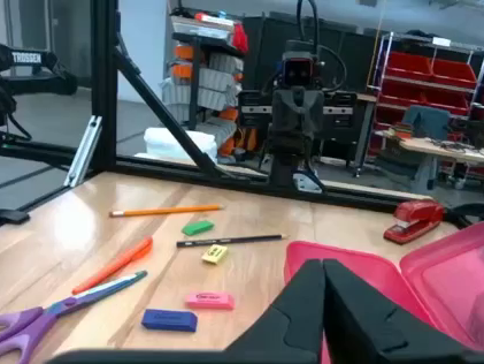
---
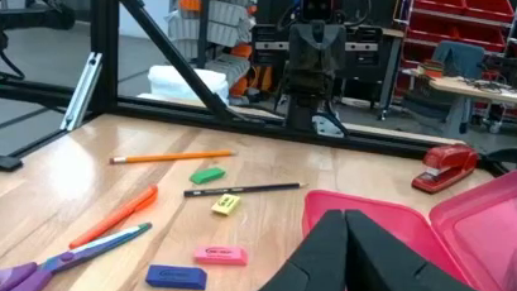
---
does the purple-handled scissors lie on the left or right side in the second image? left
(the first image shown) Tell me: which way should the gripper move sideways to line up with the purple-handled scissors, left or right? left
